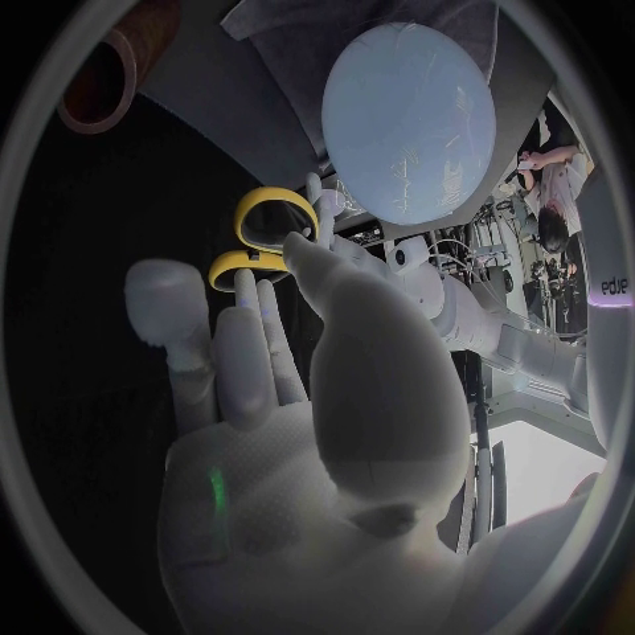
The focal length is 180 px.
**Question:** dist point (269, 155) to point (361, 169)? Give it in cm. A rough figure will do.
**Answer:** around 22 centimeters

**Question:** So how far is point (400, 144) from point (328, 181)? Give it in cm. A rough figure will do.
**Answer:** around 27 centimeters

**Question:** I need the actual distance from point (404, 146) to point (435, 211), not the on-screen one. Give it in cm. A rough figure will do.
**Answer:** around 6 centimeters

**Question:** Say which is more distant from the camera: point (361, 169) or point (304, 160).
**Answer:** point (304, 160)

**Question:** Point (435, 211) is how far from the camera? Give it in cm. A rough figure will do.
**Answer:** around 13 centimeters

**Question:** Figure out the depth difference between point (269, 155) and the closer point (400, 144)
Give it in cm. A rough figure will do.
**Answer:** around 16 centimeters

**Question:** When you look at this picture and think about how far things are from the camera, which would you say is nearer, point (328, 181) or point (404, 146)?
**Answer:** point (404, 146)

